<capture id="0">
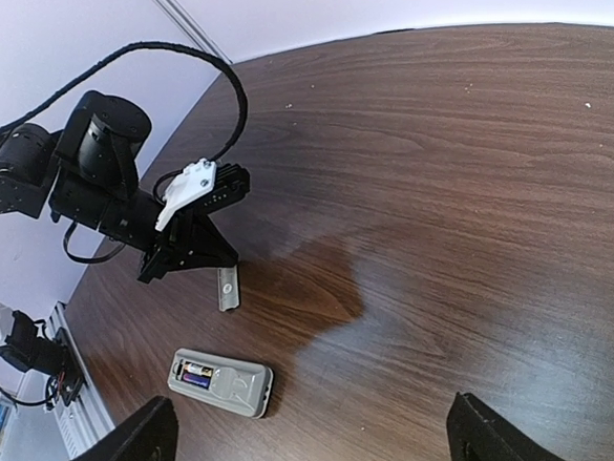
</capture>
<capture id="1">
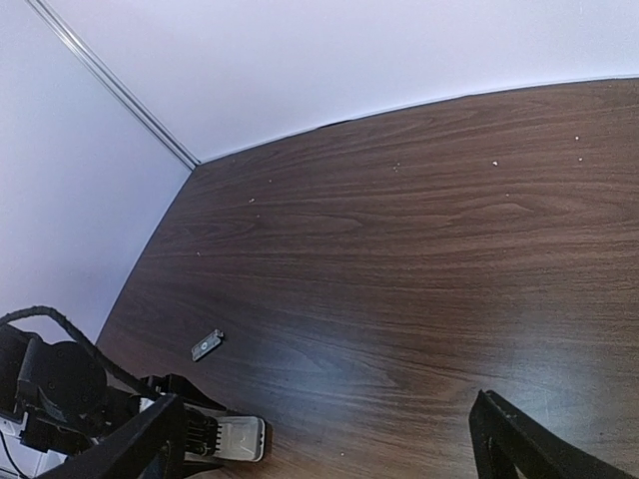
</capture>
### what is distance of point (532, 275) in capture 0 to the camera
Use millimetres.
227

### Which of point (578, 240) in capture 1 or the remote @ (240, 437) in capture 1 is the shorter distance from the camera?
point (578, 240) in capture 1

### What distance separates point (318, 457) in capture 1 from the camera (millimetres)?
274

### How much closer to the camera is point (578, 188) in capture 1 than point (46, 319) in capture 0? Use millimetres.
374

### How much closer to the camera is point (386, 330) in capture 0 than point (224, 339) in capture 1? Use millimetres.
160

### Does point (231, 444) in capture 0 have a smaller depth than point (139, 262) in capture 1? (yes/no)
Yes.

